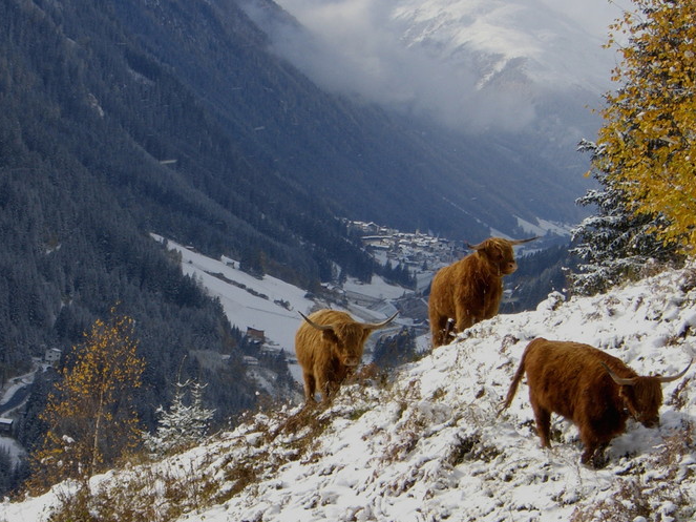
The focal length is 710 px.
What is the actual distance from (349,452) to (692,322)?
474 cm

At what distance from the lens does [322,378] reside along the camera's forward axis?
1334 cm

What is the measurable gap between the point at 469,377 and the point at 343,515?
3281 mm

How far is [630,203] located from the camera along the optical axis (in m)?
9.07

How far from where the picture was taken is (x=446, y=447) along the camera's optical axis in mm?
8343

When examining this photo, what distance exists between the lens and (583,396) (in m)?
7.37

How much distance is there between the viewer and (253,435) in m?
12.4

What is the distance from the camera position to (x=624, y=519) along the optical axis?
584 cm

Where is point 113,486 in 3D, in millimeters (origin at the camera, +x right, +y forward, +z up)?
(-3923, 12701, -3784)

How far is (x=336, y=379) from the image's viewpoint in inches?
518

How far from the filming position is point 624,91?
28.5 feet

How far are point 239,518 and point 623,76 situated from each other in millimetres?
7557

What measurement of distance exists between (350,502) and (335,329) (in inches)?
200

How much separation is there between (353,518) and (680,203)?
4.98m

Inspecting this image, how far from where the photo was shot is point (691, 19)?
822 cm

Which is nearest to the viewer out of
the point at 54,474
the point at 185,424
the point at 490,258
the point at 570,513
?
the point at 570,513

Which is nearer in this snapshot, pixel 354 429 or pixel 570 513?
pixel 570 513

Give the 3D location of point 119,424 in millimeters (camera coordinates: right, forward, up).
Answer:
(-8315, 27345, -5939)

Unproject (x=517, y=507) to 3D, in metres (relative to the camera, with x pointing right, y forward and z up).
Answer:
(1.60, 6.80, -2.31)

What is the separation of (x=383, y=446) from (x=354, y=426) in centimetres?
143

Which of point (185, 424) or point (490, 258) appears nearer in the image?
point (490, 258)

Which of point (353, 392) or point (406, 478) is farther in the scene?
point (353, 392)

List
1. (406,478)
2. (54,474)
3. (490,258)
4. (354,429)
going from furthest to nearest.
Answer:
(54,474) > (490,258) > (354,429) > (406,478)
